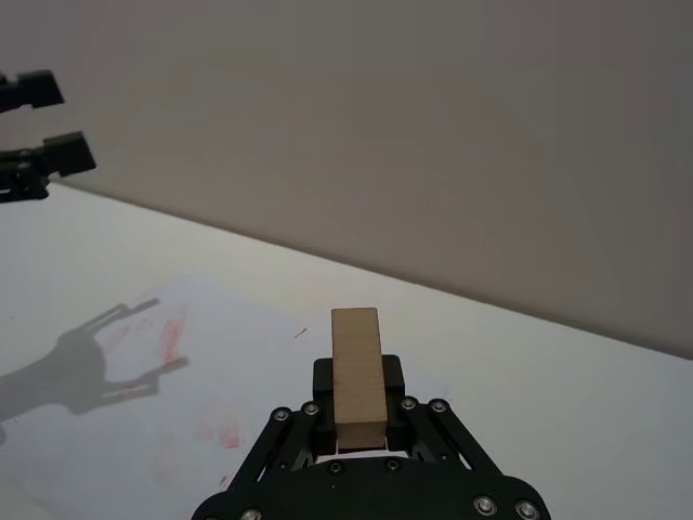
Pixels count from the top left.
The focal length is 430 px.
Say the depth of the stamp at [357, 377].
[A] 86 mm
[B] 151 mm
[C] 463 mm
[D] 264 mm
[B] 151 mm

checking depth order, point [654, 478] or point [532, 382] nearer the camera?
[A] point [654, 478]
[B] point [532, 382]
[A] point [654, 478]

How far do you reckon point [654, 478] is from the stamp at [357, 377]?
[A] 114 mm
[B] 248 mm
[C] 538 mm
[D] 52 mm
[B] 248 mm

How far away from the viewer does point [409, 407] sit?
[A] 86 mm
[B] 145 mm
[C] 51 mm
[B] 145 mm

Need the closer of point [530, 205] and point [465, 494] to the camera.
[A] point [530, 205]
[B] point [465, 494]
[B] point [465, 494]

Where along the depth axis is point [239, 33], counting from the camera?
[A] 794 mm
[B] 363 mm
[B] 363 mm

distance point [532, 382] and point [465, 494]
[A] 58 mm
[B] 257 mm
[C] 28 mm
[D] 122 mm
[B] 257 mm

